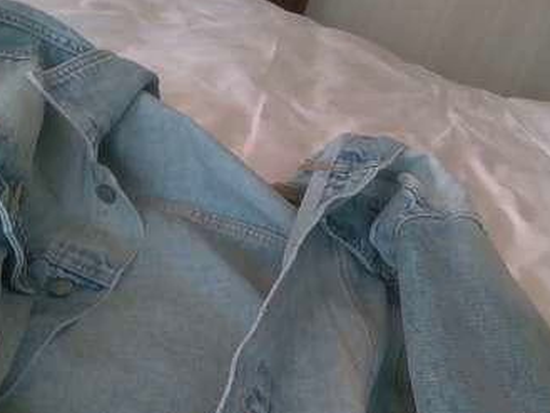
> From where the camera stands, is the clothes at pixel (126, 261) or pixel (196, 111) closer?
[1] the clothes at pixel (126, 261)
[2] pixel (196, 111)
[1]
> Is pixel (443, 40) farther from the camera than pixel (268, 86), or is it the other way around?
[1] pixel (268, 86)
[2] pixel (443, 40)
[2]
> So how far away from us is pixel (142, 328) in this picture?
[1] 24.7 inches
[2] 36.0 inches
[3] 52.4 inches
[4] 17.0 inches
[4]
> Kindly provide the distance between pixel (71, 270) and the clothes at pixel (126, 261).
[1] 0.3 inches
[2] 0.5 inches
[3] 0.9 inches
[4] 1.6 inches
[4]
